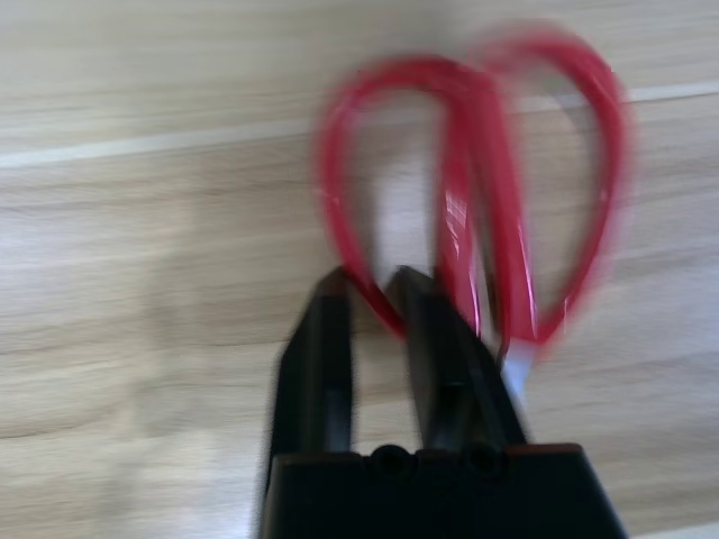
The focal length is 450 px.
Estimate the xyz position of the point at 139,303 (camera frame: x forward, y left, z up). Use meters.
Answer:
(0.133, 0.066, -0.009)

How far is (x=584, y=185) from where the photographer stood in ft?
0.436

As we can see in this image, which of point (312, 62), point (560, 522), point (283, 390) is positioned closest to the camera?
point (560, 522)

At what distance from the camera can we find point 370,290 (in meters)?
0.131

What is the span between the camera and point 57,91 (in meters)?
0.122

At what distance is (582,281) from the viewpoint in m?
0.135

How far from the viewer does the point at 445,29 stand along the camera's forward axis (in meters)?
0.122

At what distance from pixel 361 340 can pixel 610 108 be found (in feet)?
0.329

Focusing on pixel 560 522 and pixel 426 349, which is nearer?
pixel 560 522

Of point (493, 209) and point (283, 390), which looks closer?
point (283, 390)

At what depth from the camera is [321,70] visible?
0.405 feet

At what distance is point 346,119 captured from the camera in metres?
0.126

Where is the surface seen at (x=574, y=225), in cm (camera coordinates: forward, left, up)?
(13.5, -6.6, 1.5)

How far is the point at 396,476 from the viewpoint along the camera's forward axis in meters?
0.061

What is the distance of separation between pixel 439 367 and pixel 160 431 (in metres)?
0.099

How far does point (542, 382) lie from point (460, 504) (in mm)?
95

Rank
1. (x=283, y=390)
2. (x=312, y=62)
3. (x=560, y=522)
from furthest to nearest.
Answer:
(x=312, y=62)
(x=283, y=390)
(x=560, y=522)

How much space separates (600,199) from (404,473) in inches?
4.36

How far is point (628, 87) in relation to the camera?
0.127 metres

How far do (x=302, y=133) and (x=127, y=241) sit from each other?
0.061 m

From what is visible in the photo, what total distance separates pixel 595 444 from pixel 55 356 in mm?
175

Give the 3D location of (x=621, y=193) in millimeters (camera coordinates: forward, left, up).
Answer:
(132, -79, 24)

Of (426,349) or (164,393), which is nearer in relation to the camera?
(426,349)
